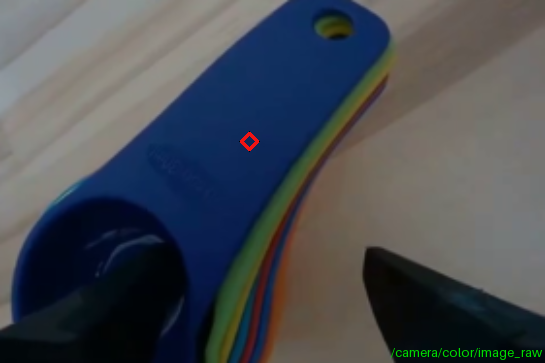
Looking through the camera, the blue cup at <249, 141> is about 8.9 cm away.
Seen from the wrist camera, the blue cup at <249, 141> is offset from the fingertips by 0.8 cm left.
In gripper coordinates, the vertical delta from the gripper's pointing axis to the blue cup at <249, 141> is 3.9 cm up.
